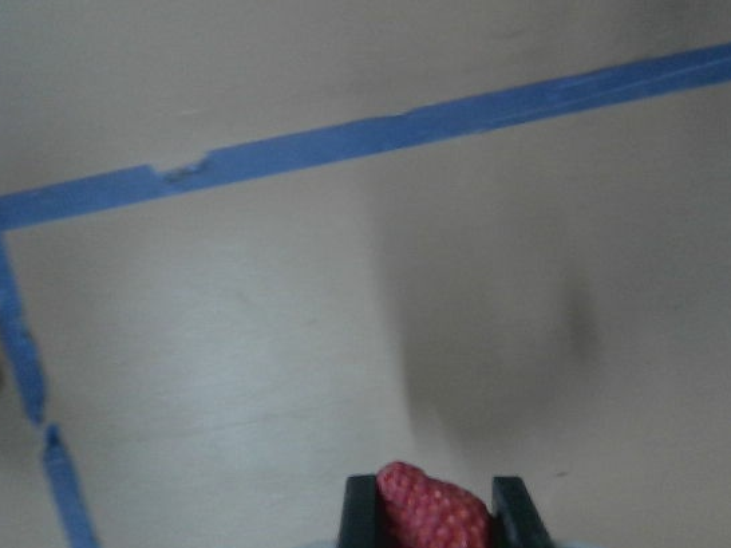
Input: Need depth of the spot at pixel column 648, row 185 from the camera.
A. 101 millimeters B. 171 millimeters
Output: B.
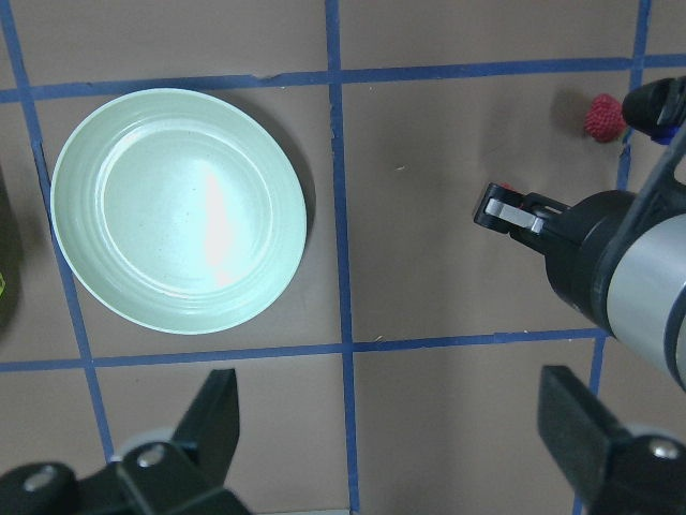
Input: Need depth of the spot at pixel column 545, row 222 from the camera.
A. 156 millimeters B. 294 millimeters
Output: B.
